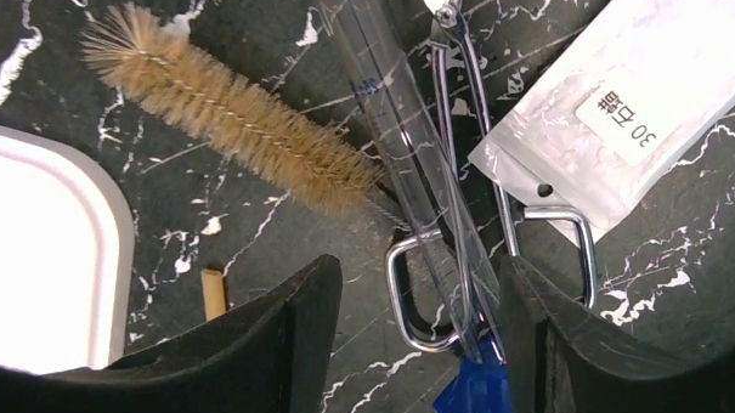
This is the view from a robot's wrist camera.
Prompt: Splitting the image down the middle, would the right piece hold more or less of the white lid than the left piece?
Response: less

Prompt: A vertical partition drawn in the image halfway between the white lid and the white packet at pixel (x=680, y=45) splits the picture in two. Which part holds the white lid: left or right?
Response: left

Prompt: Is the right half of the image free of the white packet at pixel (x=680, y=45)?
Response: no

